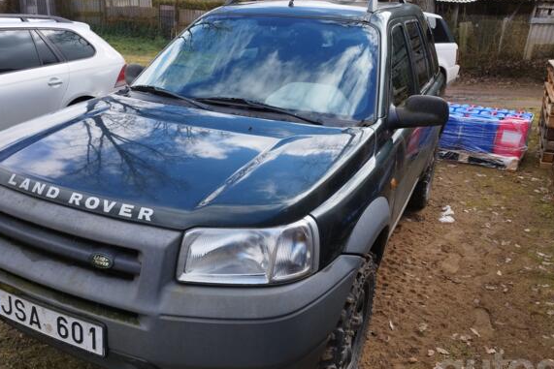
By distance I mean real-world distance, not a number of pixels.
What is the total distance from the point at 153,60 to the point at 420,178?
2620 millimetres

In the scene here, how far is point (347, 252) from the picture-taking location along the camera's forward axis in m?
2.08

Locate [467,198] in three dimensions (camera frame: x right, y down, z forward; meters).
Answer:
(2.11, 0.15, 5.47)

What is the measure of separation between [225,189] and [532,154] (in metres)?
6.44

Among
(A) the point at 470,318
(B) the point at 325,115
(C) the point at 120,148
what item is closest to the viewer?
(C) the point at 120,148

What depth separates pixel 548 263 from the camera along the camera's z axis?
4062 millimetres

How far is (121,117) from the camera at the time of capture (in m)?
2.60

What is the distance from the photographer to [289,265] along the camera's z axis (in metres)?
1.82

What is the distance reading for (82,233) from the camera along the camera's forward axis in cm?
182

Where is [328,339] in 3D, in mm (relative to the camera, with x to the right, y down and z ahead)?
(208, 628, 1989)

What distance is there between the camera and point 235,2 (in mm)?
4121

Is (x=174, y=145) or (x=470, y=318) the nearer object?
(x=174, y=145)

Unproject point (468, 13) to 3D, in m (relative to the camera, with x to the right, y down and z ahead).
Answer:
(7.26, -6.53, 18.63)

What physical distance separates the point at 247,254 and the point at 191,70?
1694 mm

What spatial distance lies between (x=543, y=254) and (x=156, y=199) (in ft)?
12.1

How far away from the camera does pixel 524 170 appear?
6.40 metres

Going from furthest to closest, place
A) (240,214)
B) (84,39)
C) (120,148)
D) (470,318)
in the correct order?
(84,39), (470,318), (120,148), (240,214)

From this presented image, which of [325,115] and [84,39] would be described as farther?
[84,39]

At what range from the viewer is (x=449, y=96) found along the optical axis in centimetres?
1232

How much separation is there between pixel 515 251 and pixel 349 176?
2.76 meters

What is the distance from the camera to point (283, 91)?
2817 mm

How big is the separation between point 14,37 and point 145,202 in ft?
13.6

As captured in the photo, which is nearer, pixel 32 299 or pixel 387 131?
pixel 32 299
